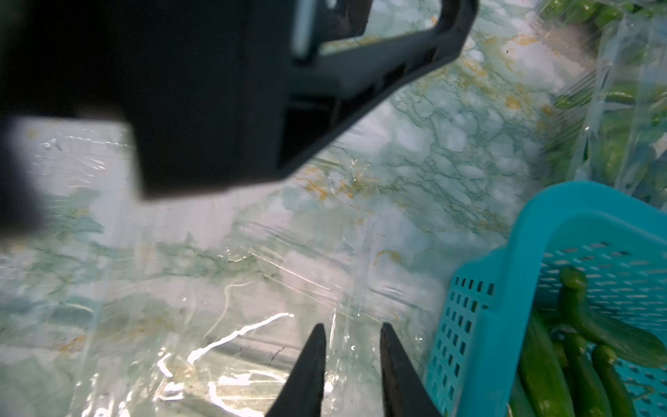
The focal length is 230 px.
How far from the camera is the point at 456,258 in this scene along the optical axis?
0.197 metres

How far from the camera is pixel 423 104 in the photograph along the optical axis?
21.7 centimetres

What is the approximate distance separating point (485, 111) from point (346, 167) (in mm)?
144

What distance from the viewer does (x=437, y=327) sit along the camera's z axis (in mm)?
187

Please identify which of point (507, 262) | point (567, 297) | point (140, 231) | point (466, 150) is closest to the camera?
point (507, 262)

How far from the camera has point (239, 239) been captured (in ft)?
0.595

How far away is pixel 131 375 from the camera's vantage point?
0.526 ft

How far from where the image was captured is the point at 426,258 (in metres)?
0.195

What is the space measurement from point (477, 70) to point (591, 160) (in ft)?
0.395

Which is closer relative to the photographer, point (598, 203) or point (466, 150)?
point (598, 203)

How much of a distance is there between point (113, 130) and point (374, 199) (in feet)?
0.707

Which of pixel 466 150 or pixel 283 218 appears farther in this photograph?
pixel 466 150

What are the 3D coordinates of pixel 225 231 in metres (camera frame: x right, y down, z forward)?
(-0.093, 0.020, 0.181)

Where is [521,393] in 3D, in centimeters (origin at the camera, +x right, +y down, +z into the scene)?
(9.6, 9.6, 12.7)

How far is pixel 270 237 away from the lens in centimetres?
18.4

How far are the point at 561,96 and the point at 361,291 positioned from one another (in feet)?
0.881

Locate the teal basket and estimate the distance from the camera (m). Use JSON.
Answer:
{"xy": [563, 202], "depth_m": 0.096}

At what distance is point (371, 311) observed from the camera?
0.184 metres
